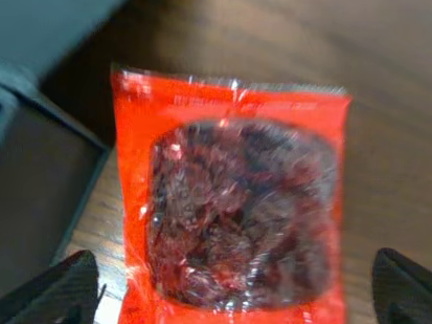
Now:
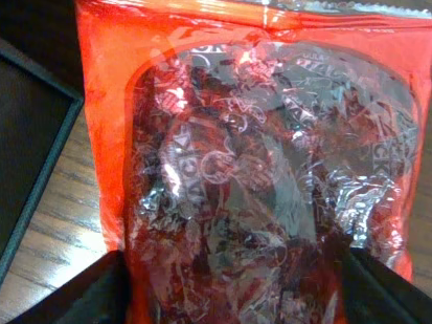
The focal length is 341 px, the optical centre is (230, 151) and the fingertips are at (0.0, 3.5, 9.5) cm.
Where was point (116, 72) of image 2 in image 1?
[141, 136]
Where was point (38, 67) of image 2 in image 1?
[91, 133]
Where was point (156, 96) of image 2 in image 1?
[167, 152]
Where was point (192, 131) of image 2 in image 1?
[186, 171]
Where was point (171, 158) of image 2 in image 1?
[173, 189]
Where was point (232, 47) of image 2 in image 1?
[213, 118]
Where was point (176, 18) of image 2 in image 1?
[178, 100]
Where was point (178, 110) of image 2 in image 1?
[177, 159]
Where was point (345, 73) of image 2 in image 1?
[286, 134]
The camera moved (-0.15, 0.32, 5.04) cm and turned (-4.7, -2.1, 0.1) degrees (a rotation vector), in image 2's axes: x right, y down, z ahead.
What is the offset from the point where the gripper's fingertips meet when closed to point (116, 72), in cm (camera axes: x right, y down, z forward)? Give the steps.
Same point in image 1: (141, 136)
Lens distortion: small
Without the rotation = (141, 136) rotated by (4.7, 2.1, -0.1) degrees = (154, 108)
Disparity in x = 154 - 116 = 38 px
Pixels from centre = 154 - 230 = -76 px
Depth = (focal length * move right - pixels from centre * move ahead) / disparity = (341 * (-0.15) - (-76) * 5.04) / 38 = (-51.15 - (-383.04)) / 38 = 331.89 / 38 = 8.7 cm
Right of the camera = (x - centre x) * depth / focal length = (116 - 230) * 8.7 / 341 = -2.9 cm
Down from the camera = (y - centre y) * depth / focal length = (72 - 151) * 8.7 / 341 = -2.0 cm
Offset = (right, down, depth) - fingertips = (-2.9, -2.0, 8.7) - (0.0, 3.5, 9.5) = (-2.9, -5.5, -0.8) cm
Between the fingers? no
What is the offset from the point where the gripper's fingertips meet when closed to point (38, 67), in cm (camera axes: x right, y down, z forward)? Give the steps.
Same point in image 1: (91, 133)
Lens distortion: small
Without the rotation = (91, 133) rotated by (4.7, 2.1, -0.1) degrees = (104, 105)
Disparity in x = 104 - 38 = 66 px
Pixels from centre = 104 - 230 = -126 px
Depth = (focal length * move right - pixels from centre * move ahead) / disparity = (341 * (-0.15) - (-126) * 5.04) / 66 = (-51.15 - (-635.04)) / 66 = 583.89 / 66 = 8.8 cm
Right of the camera = (x - centre x) * depth / focal length = (38 - 230) * 8.8 / 341 = -5.0 cm
Down from the camera = (y - centre y) * depth / focal length = (67 - 151) * 8.8 / 341 = -2.2 cm
Offset = (right, down, depth) - fingertips = (-5.0, -2.2, 8.8) - (0.0, 3.5, 9.5) = (-5.0, -5.7, -0.7) cm
Between the fingers? no
